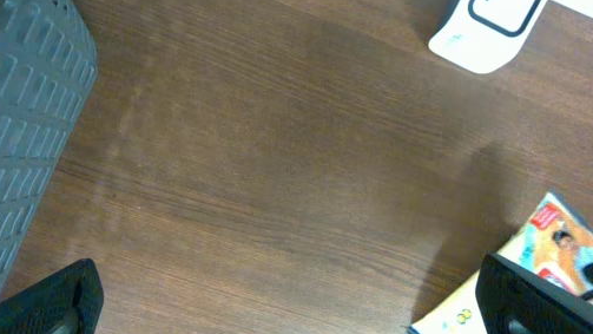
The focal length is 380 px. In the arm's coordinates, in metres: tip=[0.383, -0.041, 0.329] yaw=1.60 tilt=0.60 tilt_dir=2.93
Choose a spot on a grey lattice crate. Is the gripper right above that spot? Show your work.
Grey lattice crate: pixel (6, 63)
Where the gripper would land: (241, 209)
Error right in the picture ~ -0.151 m
Error up in the picture ~ 0.096 m
Picture right, in the arm's axes = (cos(yaw), sin(yaw)) = (cos(1.60), sin(1.60)) = (-0.029, 1.000)
Picture up, in the arm's axes = (-sin(yaw), cos(yaw)) = (-1.000, -0.029)
Move = error right * picture right + error up * picture up = -0.151 * (-0.029, 1.000) + 0.096 * (-1.000, -0.029) = (-0.092, -0.154) m
Target = tip + move = (0.383, -0.041) + (-0.092, -0.154) = (0.291, -0.195) m
Length of the move = sqrt((-0.092)**2 + (-0.154)**2) = 0.179 m
Lined up (within 0.02 m)? 0.179 >= 0.02, so no
